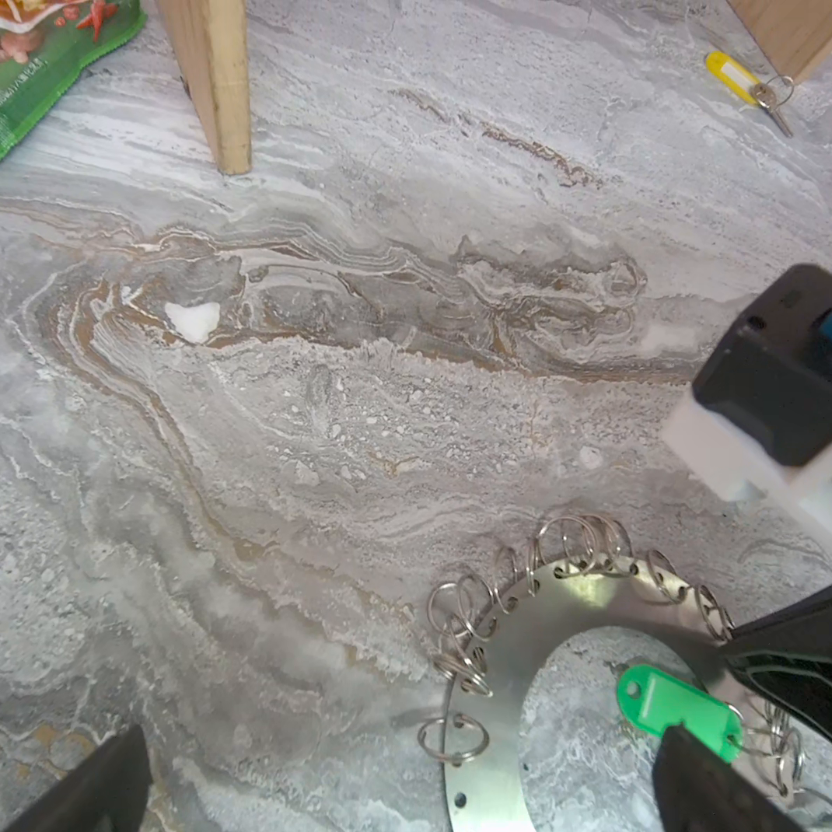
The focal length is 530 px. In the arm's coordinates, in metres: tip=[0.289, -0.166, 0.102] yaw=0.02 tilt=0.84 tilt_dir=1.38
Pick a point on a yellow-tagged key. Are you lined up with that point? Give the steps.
Yellow-tagged key: at (735, 75)
Where the gripper would land if lowered vertically: (333, 715)
Gap right in the image: about 0.252 m
Gap up in the image: about 0.353 m
Image right, in the arm's axes = (cos(yaw), sin(yaw)) = (cos(0.02), sin(0.02)) = (1.000, 0.020)
Image up, in the arm's axes = (-sin(yaw), cos(yaw)) = (-0.020, 1.000)
Move = gap right * image right + gap up * image up = 0.252 * (1.000, 0.020) + 0.353 * (-0.020, 1.000) = (0.245, 0.358) m
Goal = tip + move = (0.289, -0.166) + (0.245, 0.358) = (0.534, 0.192) m
Length of the move = sqrt(0.245^2 + 0.358^2) = 0.434 m
Lined up (within 0.02 m)? 0.434 >= 0.02, so no
